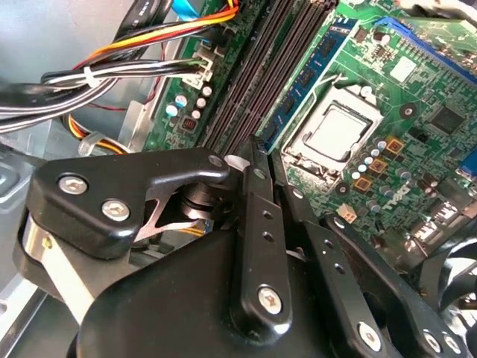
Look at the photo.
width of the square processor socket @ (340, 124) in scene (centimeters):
5.6
